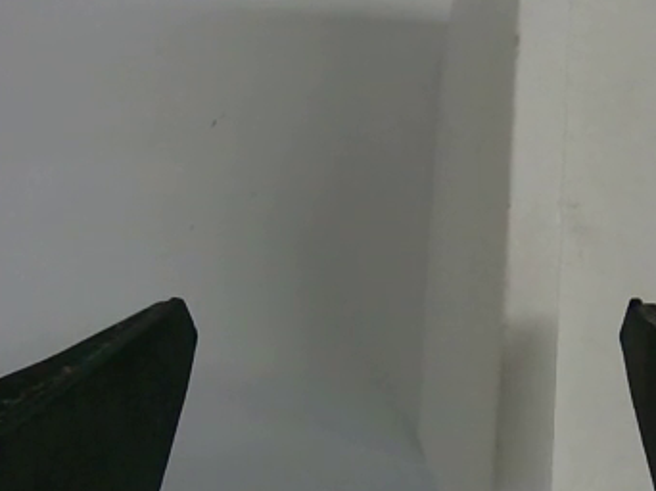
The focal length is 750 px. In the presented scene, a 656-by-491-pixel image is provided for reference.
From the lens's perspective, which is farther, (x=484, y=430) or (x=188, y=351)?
(x=484, y=430)

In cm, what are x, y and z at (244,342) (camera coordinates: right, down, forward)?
(-4.6, 5.5, 44.4)

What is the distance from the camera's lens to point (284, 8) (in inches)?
18.37

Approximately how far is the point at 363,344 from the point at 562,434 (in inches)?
9.52

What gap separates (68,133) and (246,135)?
10.4cm

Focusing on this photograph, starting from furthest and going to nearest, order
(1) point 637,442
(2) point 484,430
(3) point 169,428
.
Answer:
1. (1) point 637,442
2. (2) point 484,430
3. (3) point 169,428

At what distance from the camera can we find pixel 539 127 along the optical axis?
0.18 m

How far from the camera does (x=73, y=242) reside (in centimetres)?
45.8

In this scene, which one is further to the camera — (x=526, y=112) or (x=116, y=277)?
(x=116, y=277)

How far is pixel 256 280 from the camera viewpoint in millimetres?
448

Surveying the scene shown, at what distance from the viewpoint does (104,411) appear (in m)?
0.12

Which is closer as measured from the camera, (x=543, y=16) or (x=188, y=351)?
(x=188, y=351)

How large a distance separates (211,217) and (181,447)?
5.16 inches

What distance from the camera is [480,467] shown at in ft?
0.58

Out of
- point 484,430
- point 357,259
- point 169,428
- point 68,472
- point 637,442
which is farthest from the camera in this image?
point 357,259

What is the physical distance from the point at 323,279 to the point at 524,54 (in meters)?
0.28

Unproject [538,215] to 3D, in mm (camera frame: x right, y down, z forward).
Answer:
(50, -7, 174)

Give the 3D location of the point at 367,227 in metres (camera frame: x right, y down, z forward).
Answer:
(0.024, -0.011, 0.448)

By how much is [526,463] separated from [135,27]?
38.8 cm

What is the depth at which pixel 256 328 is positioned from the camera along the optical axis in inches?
17.49

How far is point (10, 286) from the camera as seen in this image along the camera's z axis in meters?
0.46

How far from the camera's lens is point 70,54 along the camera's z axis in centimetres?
47.2

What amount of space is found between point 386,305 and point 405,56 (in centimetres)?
15.3
